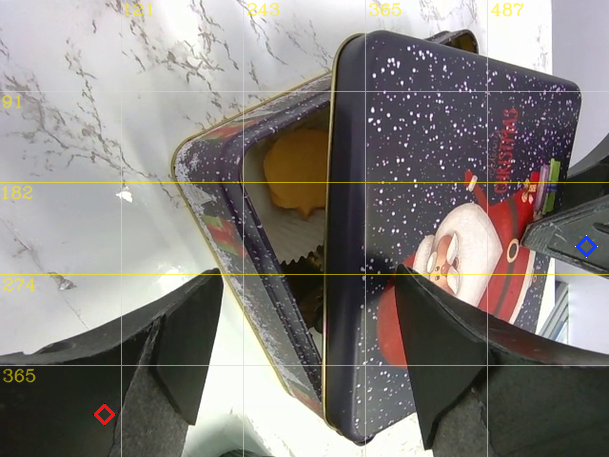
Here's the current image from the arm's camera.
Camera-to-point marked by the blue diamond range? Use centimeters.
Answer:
19.8
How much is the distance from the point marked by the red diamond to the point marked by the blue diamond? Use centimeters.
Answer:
22.9
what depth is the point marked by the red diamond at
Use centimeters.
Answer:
6.5
